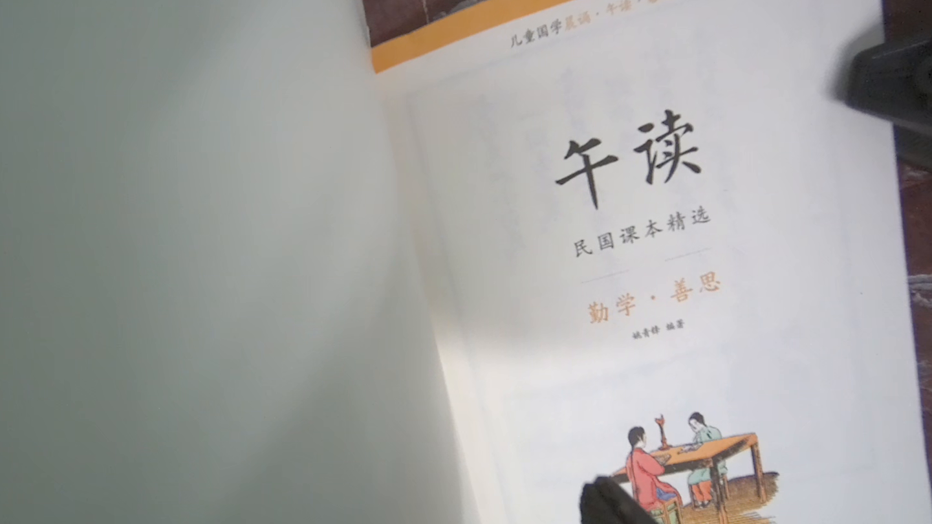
Could you work out how far sideways the hand must move to line up with the book at pixel x=610, y=206? 74 mm right.
Would the hand remain short of the book at pixel x=610, y=206 following a 200 mm forward move along its axis? No.
